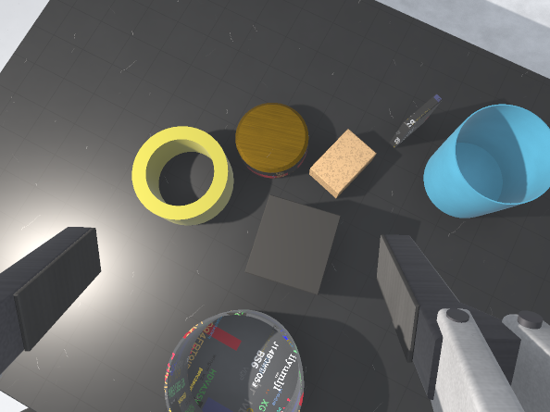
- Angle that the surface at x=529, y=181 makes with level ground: 88 degrees
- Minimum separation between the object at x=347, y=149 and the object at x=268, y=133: 15 millimeters
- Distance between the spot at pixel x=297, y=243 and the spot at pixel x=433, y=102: 211 millimeters
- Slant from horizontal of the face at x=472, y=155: 0 degrees
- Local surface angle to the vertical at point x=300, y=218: 90 degrees
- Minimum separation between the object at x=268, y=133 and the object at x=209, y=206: 15 millimeters
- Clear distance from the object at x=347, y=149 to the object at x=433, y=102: 31 millimeters
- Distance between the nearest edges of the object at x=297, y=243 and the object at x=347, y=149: 32 millimeters
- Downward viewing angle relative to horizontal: 80 degrees
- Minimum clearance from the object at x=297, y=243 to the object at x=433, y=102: 121 millimeters
